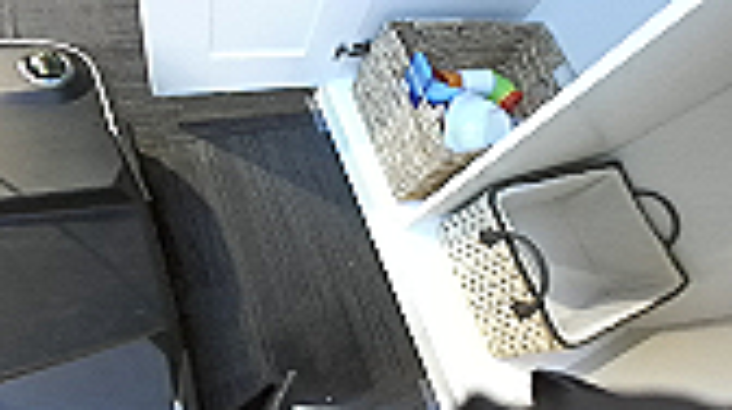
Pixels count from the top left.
Operator: please estimate depth for the woven wicker basket located at column 403, row 106
Answer in centimetres.
Robot: 72.2 centimetres.
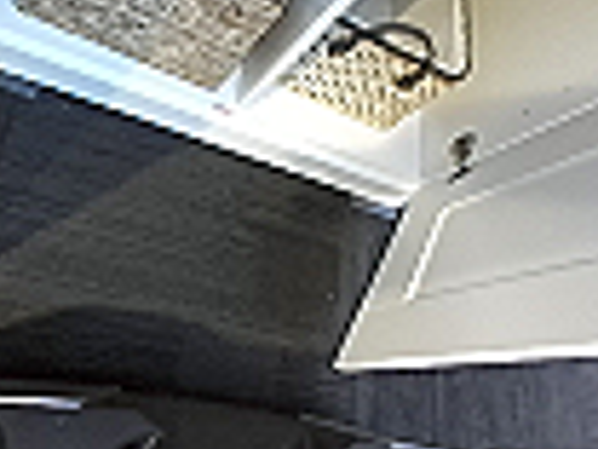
Operator: please estimate depth for the open door located at column 566, row 256
Answer in centimetres.
Robot: 60.3 centimetres.
